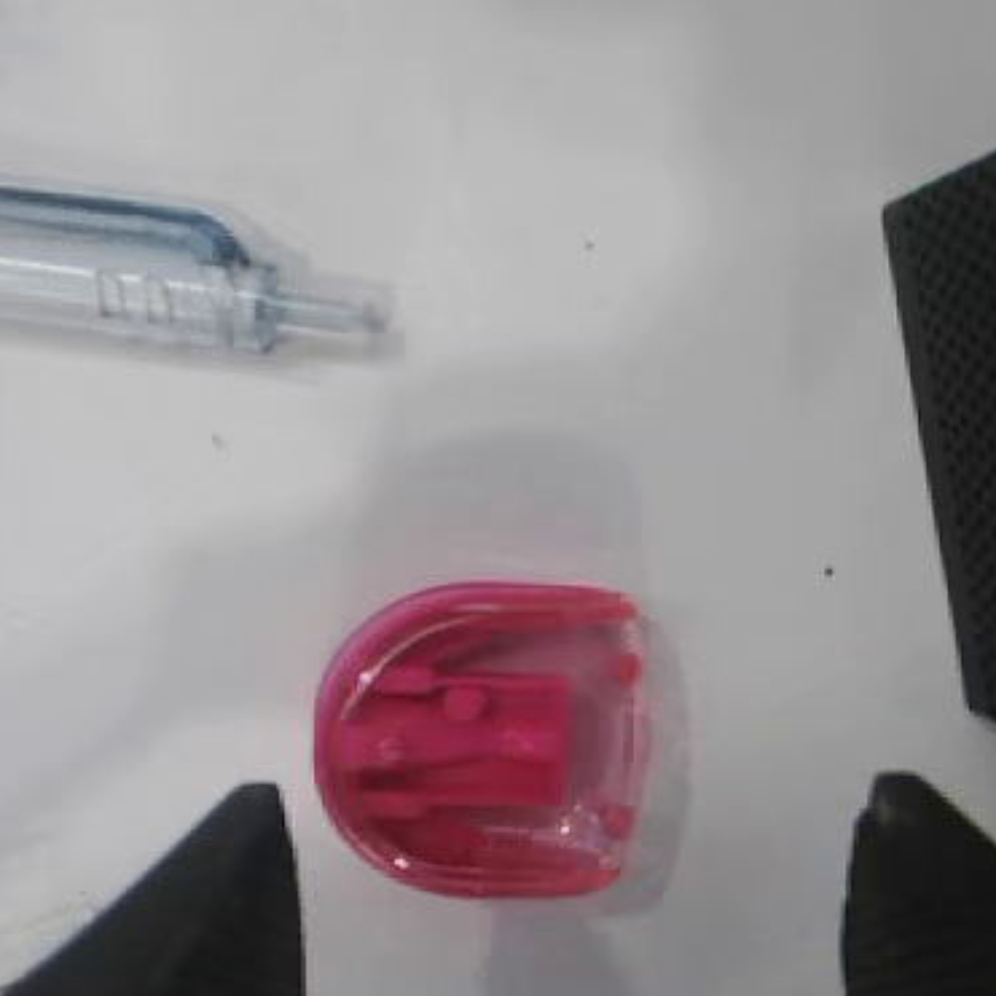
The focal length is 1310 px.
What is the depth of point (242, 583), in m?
0.164
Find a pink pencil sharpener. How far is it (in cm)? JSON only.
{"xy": [484, 710], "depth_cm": 15.8}
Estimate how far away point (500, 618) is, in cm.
15.7
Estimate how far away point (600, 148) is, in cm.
17.1
